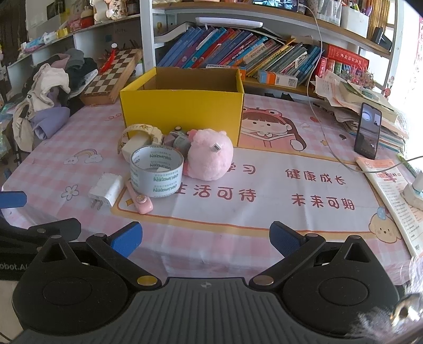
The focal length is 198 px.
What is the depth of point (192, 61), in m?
0.674
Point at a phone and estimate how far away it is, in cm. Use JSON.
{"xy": [367, 130], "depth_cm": 39.5}
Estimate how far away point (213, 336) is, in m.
0.035
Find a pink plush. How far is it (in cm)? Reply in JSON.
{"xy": [208, 155], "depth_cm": 28.3}
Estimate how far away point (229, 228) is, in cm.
26.3
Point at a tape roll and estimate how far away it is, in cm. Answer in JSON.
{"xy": [156, 175], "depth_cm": 26.1}
